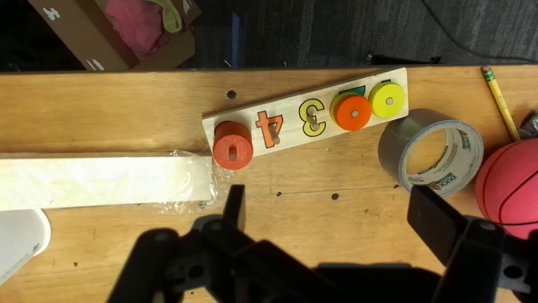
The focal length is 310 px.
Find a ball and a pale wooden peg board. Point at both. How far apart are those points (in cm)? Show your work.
Ball: at (507, 177), depth ≈ 32.1 cm
Pale wooden peg board: at (284, 105), depth ≈ 31.0 cm
Difference in the image plane ≈ 24.3 cm
Depth difference = 32.1 - 31.0 = 1.1 cm
Distance = √(difference in the image plane² + depth difference²) = √(24.3² + 1.1²) = 24.3 cm
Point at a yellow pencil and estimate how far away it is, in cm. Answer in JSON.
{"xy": [486, 68], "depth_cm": 33.5}
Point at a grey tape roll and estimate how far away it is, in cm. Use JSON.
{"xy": [449, 175], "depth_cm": 33.9}
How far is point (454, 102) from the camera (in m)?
0.350
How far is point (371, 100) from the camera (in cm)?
30.9
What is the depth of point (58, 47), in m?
1.006
